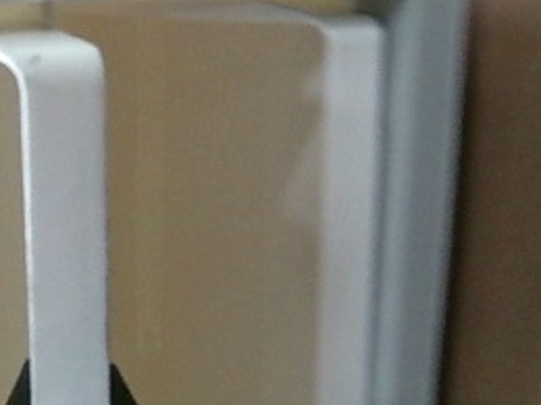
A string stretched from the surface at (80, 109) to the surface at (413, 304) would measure ninety-four millimetres.
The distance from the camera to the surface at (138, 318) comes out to two hundred forty-two millimetres.
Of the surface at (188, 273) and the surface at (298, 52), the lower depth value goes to the surface at (298, 52).
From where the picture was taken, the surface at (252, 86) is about one hundred eighty-eight millimetres away.
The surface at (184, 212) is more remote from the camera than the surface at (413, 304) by fifty millimetres.
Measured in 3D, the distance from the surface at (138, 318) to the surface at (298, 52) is one hundred seven millimetres.
